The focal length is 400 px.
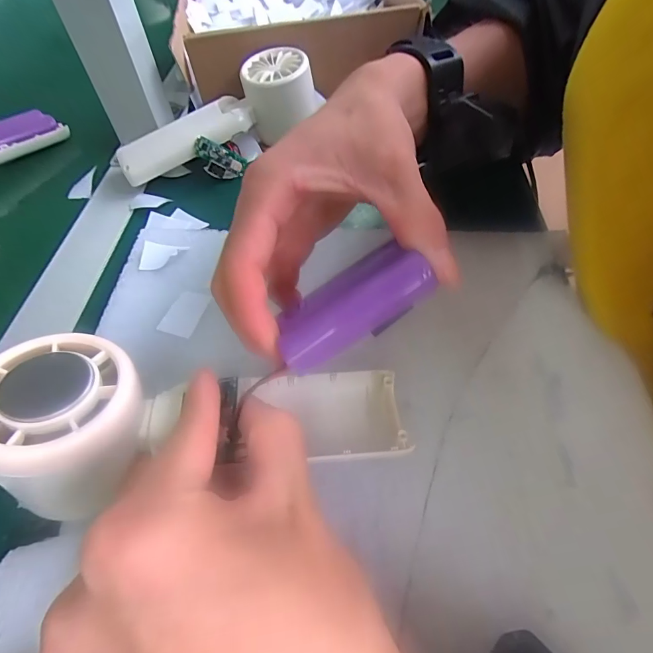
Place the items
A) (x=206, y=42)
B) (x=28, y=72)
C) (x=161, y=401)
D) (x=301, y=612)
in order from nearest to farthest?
(x=301, y=612) < (x=161, y=401) < (x=206, y=42) < (x=28, y=72)

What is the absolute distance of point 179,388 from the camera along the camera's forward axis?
0.577 feet

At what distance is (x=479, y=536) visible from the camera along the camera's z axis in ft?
0.536

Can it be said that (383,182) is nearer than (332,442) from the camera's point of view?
Yes

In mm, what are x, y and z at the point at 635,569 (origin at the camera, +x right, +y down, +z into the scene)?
(117, 92, 153)

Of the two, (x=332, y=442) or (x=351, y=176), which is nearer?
(x=351, y=176)

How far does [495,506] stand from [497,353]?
0.074 m

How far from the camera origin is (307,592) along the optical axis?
0.099 meters

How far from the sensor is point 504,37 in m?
0.260

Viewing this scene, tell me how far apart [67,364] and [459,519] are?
168 millimetres

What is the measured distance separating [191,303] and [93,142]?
0.581 m

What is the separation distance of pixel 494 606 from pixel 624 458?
0.084 meters

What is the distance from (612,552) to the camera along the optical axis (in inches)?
6.17

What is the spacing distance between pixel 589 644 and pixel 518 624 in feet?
0.077

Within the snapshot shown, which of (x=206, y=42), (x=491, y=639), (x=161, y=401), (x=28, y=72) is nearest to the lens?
(x=491, y=639)

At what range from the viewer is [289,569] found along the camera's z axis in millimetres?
103

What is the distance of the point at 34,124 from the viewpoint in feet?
1.188

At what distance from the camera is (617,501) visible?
0.166 meters

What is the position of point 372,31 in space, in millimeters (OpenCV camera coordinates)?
(40, -254, 348)

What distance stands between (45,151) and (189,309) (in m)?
0.269

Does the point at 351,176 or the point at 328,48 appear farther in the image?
the point at 328,48

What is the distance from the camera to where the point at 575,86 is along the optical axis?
0.697ft

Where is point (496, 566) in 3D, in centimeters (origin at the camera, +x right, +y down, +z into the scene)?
(6.6, 9.3, 15.6)
